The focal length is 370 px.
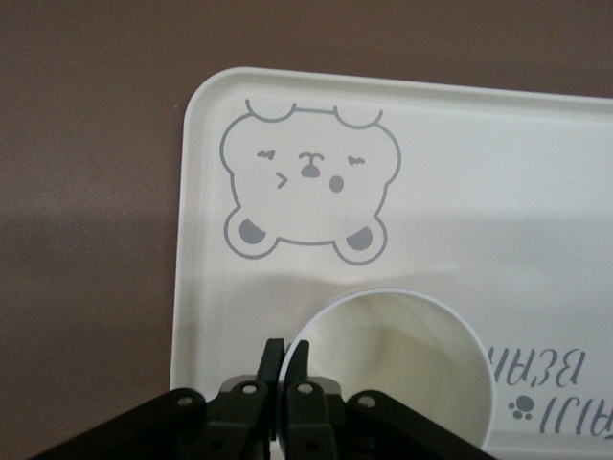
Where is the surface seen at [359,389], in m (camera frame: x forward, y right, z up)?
(0.212, 0.029, -0.089)

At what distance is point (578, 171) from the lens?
222 mm

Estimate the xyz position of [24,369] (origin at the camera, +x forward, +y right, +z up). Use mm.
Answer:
(213, -165, -78)

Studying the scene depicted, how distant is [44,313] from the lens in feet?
0.696

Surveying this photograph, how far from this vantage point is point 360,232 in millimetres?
217

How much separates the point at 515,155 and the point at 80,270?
0.264 m

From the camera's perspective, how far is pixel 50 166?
0.688ft

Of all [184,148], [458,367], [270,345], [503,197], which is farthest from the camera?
[503,197]

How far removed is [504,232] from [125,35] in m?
0.248

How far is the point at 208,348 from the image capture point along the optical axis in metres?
0.215

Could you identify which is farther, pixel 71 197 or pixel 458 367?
pixel 71 197

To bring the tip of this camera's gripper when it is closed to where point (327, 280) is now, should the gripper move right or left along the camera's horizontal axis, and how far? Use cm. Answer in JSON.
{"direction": "right", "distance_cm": 2.1}

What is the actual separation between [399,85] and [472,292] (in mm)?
128

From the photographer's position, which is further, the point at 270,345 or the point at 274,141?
the point at 274,141

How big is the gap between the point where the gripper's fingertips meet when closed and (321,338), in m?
0.048

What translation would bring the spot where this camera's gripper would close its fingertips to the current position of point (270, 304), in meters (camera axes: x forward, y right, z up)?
(0.052, -0.012, 0.022)

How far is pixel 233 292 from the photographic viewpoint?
0.215m

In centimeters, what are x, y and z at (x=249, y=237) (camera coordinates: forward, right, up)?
(21.4, -3.5, -0.2)

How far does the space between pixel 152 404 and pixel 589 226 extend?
25.1 cm

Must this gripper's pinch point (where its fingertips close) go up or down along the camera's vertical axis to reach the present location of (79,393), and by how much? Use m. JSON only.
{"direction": "down", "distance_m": 0.031}

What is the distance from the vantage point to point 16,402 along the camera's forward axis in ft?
0.698

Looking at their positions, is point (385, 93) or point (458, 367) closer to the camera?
point (458, 367)

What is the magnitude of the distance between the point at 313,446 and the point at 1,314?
217mm

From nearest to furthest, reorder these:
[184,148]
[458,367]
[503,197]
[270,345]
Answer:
[270,345], [458,367], [184,148], [503,197]

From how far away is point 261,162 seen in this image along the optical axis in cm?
21.3

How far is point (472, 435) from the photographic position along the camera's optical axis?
15.9 cm

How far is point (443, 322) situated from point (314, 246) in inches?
3.17
